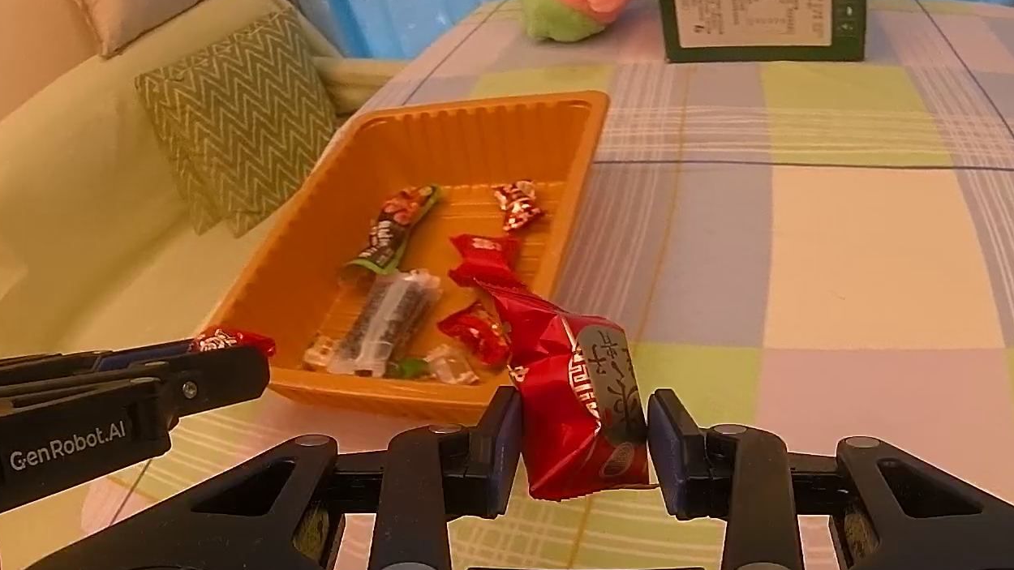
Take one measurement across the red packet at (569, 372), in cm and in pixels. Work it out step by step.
Physical size ≈ 4.4 cm
Opposite edges: (557, 306), (593, 491)
Size in pixels = √((593 - 557)² + (491 - 306)²) = 188 px
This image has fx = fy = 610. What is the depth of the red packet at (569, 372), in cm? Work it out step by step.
Depth = focal length · physical size / size in pixels = 610 · 4.4 / 188 = 14.3 cm
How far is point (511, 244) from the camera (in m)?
0.414
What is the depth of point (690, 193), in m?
0.437
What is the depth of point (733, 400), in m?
0.306
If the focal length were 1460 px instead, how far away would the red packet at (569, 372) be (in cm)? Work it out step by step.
Depth = focal length · physical size / size in pixels = 1460 · 4.4 / 188 = 34.2 cm
